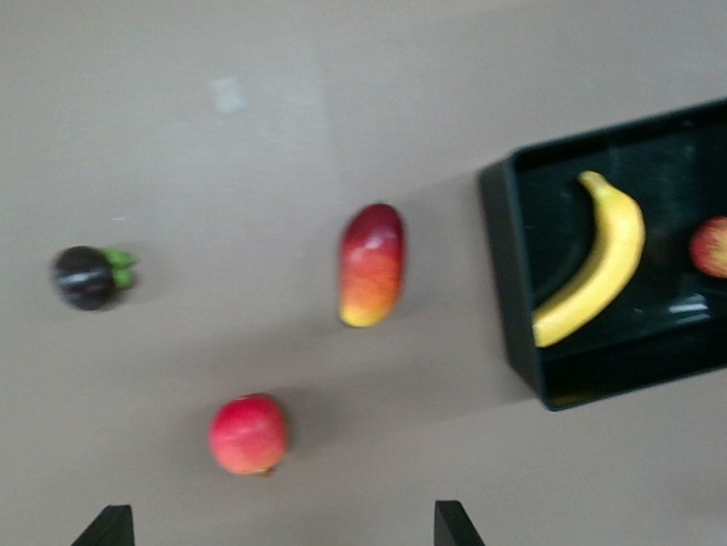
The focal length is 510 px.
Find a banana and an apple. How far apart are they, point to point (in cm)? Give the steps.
Banana: pixel (611, 262), depth ≈ 50.6 cm
Apple: pixel (714, 240), depth ≈ 50.7 cm
Offset in the image plane ≈ 10.6 cm
Depth offset = 50.7 - 50.6 = 0.1 cm
Distance = √(offset in the image plane² + depth offset²) = √(10.6² + 0.1²) = 10.6 cm
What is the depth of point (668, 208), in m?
0.535
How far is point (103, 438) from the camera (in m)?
0.555
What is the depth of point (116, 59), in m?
0.474
